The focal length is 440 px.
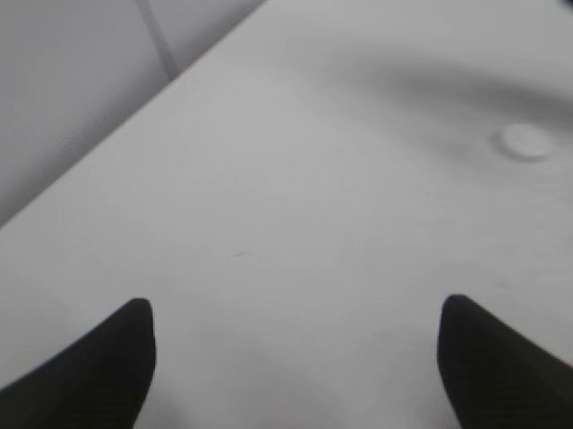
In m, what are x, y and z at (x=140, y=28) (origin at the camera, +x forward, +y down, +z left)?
(0.515, -0.200, 0.170)

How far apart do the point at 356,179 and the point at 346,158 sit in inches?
1.04

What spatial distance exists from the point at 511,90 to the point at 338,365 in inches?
11.35

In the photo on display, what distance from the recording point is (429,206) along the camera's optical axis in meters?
0.342

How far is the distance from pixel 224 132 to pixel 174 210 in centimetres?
9.9

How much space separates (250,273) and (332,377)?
9.9 cm

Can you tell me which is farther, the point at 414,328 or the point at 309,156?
the point at 309,156

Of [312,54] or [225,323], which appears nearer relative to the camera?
[225,323]

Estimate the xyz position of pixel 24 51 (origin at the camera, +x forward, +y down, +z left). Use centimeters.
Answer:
(42.6, -14.3, 25.1)

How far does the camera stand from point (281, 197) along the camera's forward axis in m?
0.378

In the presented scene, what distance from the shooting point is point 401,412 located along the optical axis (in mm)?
259

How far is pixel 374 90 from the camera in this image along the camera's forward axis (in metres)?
0.435

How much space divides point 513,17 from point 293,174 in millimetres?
289

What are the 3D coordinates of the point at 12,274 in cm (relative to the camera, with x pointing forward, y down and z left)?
(38.8, 6.5, 23.9)

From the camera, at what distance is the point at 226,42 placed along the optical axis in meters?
0.546

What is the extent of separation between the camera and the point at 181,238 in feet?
1.227

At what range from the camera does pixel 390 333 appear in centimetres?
28.8

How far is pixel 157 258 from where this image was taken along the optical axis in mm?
366

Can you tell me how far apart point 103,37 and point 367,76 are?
0.947 feet

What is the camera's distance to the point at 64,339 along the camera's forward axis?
339 millimetres

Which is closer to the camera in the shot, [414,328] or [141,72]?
[414,328]
